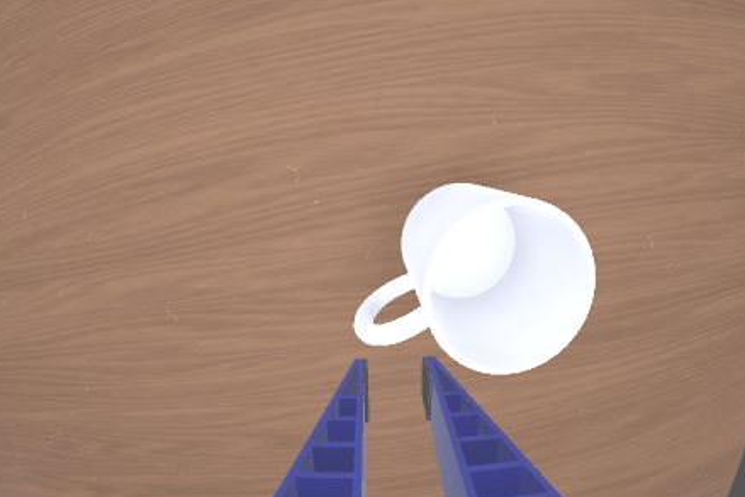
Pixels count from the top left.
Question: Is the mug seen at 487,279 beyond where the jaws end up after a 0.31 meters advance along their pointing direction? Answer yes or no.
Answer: no

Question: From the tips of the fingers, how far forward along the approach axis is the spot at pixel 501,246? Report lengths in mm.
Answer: Roughly 138 millimeters ahead of the tips.

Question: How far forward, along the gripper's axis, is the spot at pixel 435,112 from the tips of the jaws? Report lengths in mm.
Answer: I'd say 144 millimeters.

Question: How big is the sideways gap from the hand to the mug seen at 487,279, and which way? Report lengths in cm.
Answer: It's 7.0 centimeters to the right.

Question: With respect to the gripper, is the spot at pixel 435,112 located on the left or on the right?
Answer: The answer is right.

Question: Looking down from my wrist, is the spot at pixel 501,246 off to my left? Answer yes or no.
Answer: no

